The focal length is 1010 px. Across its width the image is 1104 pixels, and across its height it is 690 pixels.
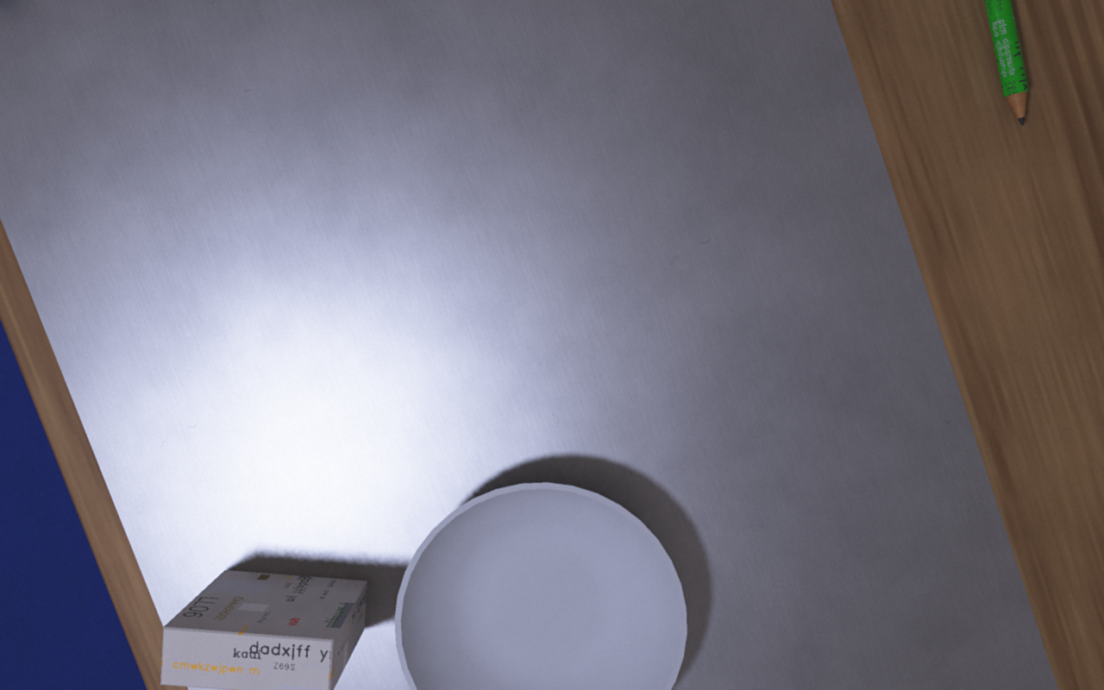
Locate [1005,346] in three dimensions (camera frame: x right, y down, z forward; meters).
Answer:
(0.232, 0.001, 0.515)

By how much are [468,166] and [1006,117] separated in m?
0.27

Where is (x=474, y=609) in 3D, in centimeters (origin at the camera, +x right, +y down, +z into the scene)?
(-4.0, 13.7, 52.0)

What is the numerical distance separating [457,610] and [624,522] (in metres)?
0.10

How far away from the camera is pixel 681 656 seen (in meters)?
0.49

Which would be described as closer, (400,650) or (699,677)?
(400,650)

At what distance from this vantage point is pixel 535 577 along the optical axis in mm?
519

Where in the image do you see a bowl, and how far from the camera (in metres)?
[541, 598], 0.520 metres

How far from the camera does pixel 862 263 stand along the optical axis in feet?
1.68

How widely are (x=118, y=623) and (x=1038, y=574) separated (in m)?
1.31

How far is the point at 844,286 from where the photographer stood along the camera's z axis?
51.2 centimetres

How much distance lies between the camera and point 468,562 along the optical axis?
1.689ft

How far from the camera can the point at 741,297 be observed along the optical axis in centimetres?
51.2

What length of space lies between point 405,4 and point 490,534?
0.882 ft

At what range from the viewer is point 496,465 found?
519mm

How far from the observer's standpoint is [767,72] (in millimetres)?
504

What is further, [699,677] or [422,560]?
[699,677]
